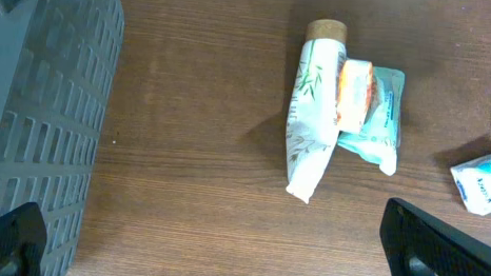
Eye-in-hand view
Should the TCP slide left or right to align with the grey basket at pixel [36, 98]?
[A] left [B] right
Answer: A
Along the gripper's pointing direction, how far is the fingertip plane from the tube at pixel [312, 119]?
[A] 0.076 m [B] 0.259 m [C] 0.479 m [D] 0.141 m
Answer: B
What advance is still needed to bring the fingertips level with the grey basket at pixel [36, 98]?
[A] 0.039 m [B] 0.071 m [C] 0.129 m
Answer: C
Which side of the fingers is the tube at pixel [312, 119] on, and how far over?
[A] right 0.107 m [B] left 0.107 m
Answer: A
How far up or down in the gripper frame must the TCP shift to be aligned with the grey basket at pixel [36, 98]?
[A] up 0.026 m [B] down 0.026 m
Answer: B
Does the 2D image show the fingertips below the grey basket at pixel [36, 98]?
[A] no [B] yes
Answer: B
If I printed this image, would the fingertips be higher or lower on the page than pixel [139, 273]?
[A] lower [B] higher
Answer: B
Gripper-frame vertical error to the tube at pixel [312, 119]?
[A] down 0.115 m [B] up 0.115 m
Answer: A
